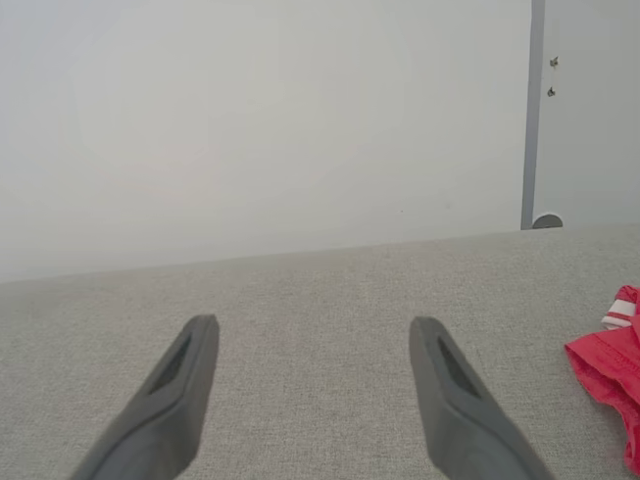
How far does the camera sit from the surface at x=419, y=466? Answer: 24.7 cm, roughly.
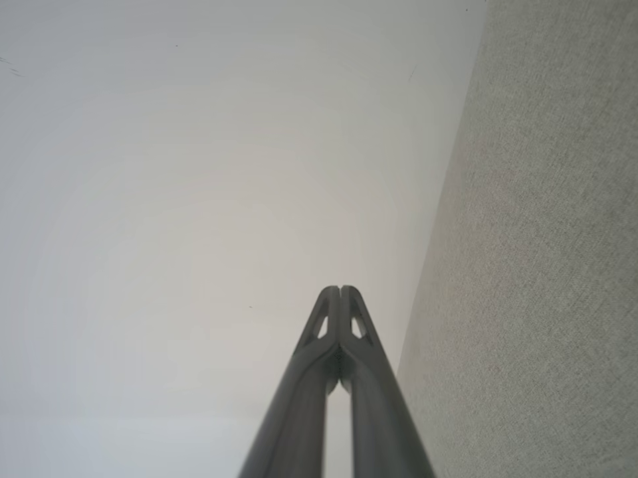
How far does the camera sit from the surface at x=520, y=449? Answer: 18.5 cm, roughly.
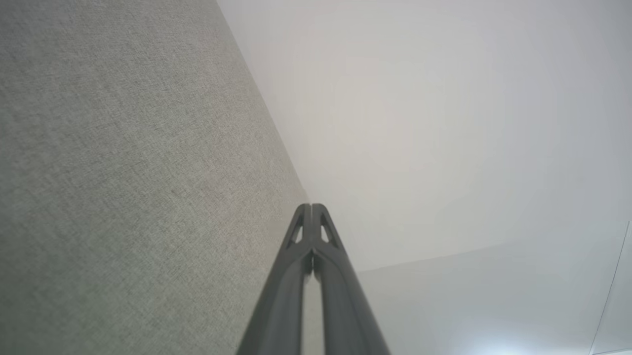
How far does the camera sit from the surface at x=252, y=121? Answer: 37.4 cm, roughly.
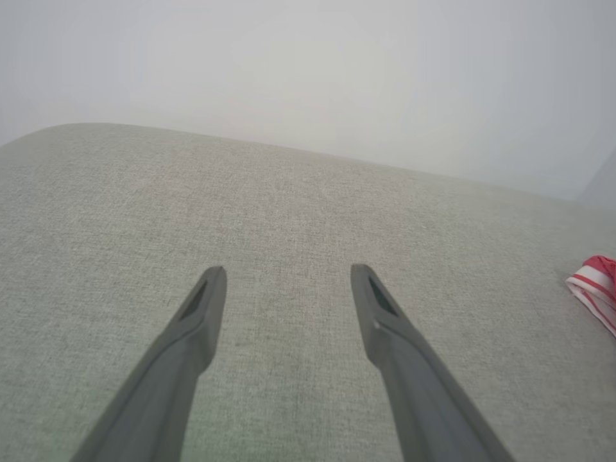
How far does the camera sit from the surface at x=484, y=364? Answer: 18.6 cm, roughly.
